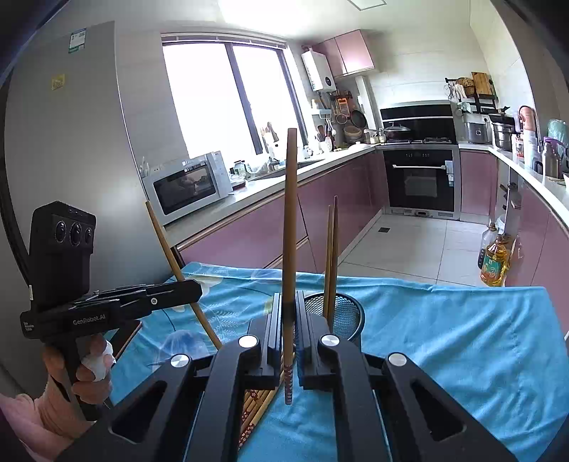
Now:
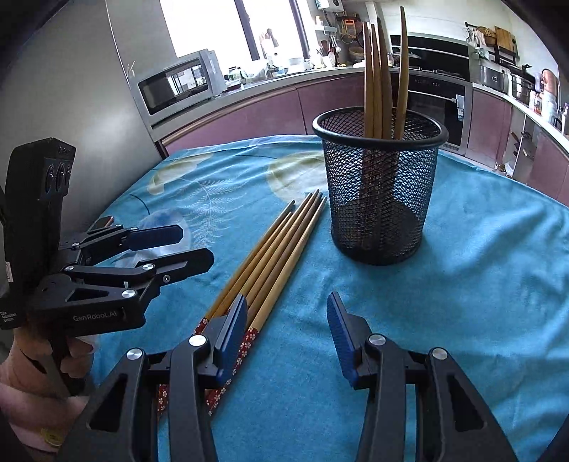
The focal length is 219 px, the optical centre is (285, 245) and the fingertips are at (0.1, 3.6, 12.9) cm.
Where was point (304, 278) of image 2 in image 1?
[282, 397]
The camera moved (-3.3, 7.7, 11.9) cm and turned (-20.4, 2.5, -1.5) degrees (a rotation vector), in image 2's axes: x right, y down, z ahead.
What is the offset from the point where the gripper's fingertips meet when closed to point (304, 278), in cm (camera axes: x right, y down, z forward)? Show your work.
Match in image 1: (282, 397)
Lens distortion: significant, but it mostly cancels in the depth
Without the rotation = (282, 397) rotated by (20.4, -2.5, 1.5) degrees = (271, 301)
Disparity in x = 271 - 304 = -33 px
Pixels from centre = 271 - 285 = -14 px
Depth = (focal length * move right - pixels from centre * move ahead) / disparity = (219 * (-3.3) - (-14) * 11.9) / (-33) = (-722.7 - (-166.6)) / (-33) = -556.1 / (-33) = 16.9 cm
Right of the camera = (x - centre x) * depth / focal length = (304 - 285) * 16.9 / 219 = 1.5 cm
Down from the camera = (y - centre y) * depth / focal length = (278 - 245) * 16.9 / 219 = 2.5 cm
Offset = (right, down, depth) - fingertips = (1.5, 2.5, 16.9) - (0.1, 3.6, 12.9) = (1.4, -1.1, 4.0) cm
Is that point where the fingertips would close? no
